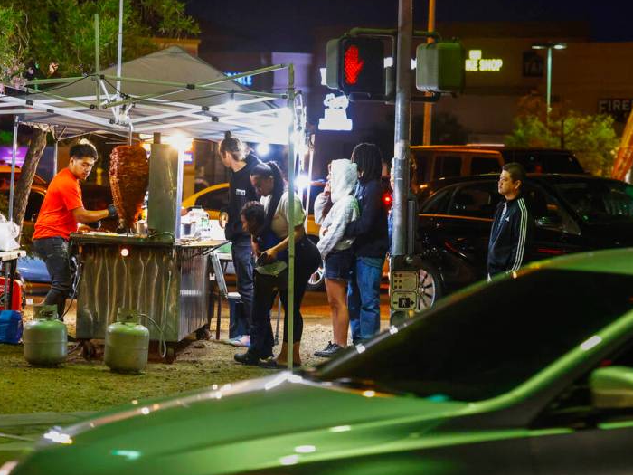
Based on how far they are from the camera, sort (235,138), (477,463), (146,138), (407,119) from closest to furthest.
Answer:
(477,463) → (407,119) → (235,138) → (146,138)

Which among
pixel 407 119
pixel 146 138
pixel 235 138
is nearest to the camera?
pixel 407 119

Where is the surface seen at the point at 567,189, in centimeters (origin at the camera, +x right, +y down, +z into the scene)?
(282, -54, 1411)

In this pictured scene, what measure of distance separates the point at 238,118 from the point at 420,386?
9.53 m

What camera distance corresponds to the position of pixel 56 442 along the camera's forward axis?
14.0 ft

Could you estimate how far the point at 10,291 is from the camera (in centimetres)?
1392

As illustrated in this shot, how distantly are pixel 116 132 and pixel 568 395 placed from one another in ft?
40.6

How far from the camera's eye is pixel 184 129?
49.5 ft

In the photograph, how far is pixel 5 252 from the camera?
13.1 m

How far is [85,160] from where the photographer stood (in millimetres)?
12584

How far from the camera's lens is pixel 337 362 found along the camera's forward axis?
502 cm

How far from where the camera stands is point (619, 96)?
3080 inches

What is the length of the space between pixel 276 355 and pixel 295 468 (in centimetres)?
943

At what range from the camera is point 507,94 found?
7890 cm

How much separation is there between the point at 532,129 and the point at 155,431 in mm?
58938

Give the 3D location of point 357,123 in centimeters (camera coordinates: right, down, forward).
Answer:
(248, -685, 7561)

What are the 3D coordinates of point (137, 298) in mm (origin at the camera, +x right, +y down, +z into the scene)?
(-1716, 582, 12058)

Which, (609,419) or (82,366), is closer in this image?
(609,419)

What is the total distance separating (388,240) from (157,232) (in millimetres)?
2284

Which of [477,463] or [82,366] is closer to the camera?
[477,463]

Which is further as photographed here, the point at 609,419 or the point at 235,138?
the point at 235,138

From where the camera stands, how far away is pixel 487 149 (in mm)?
20321

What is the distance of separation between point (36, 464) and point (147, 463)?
51cm
